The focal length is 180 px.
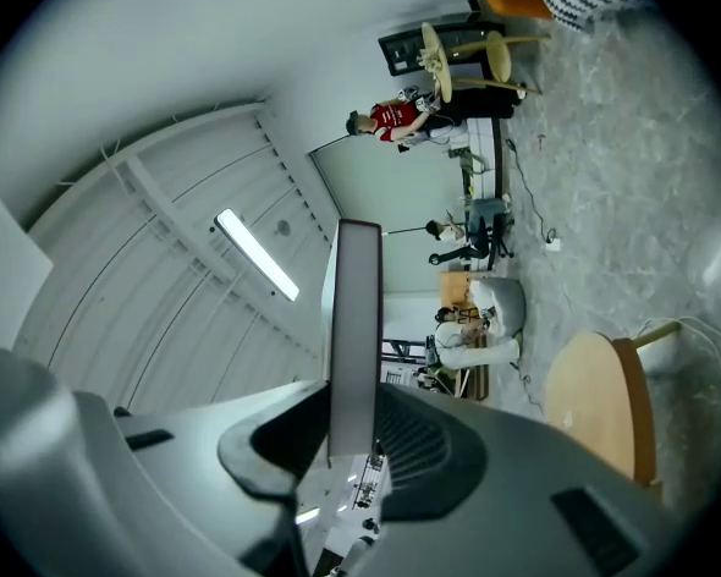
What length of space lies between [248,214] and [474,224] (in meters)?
2.506

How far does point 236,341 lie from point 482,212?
2.913 meters

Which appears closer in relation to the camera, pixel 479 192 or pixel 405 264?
pixel 479 192

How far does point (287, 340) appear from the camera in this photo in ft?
7.168

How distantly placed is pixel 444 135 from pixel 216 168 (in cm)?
219.8

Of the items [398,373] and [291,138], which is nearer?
[291,138]

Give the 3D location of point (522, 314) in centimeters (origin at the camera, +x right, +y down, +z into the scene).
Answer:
(162.4, 25.8, 152.2)

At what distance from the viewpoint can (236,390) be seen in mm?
1500

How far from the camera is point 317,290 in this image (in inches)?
109.26

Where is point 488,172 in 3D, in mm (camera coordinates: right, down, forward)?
(1451, -1305, 1676)

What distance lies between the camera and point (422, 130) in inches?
50.73

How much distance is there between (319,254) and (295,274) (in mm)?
634

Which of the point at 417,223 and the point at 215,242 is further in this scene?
the point at 417,223

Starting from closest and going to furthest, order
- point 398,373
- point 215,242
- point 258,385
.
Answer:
point 215,242 < point 258,385 < point 398,373

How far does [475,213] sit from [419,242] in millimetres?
1175

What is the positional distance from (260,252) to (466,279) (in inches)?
118.01

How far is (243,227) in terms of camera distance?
4.541 ft

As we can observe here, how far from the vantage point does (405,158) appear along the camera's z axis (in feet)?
6.625

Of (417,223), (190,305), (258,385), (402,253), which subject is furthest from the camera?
(402,253)

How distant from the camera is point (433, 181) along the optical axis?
7.023 feet

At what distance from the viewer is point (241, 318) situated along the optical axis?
166.6cm

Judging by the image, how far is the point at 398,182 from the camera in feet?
7.493

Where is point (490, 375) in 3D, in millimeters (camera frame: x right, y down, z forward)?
(2189, 1454, 2590)
